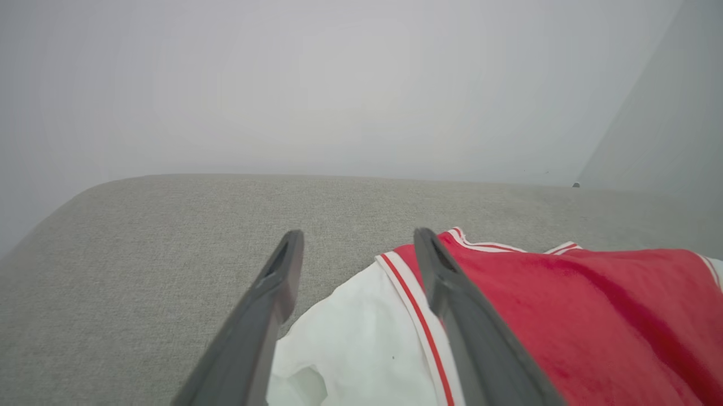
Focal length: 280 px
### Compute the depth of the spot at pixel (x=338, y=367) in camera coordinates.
17.9cm or so.

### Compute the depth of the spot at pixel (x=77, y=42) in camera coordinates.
38.8cm or so.

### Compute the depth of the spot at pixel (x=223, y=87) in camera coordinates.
45.9cm or so.

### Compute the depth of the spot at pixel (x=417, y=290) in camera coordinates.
20.4cm or so.

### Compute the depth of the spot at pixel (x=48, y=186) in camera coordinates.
50.7cm or so.

